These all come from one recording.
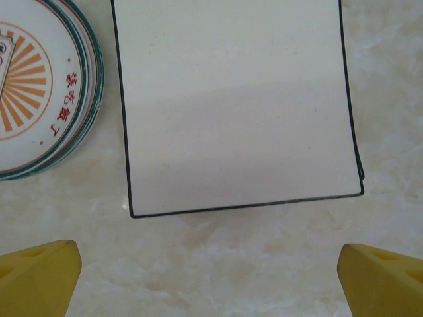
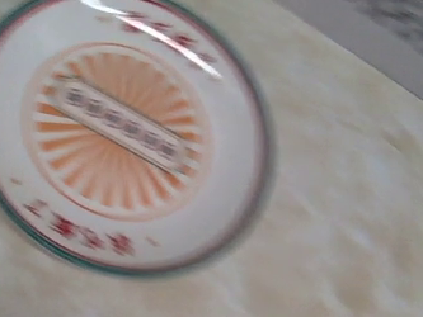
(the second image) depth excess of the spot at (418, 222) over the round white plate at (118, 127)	0.09 metres
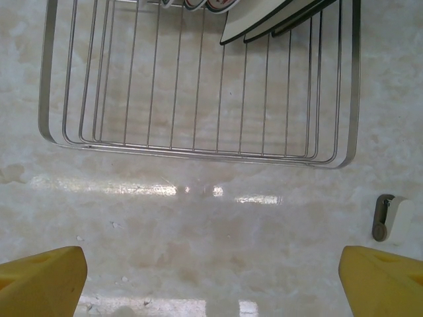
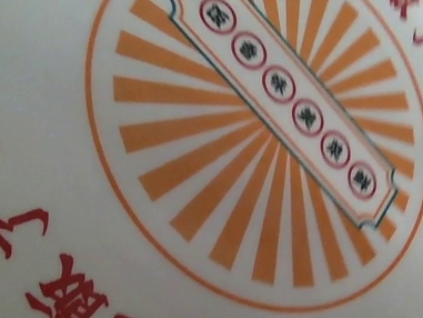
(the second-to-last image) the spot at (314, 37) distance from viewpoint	0.38 metres
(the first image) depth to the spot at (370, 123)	0.27 metres
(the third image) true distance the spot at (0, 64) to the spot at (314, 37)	0.45 metres
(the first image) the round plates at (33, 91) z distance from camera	0.24 metres
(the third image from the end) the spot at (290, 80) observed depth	0.42 metres
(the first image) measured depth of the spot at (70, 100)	0.24 metres
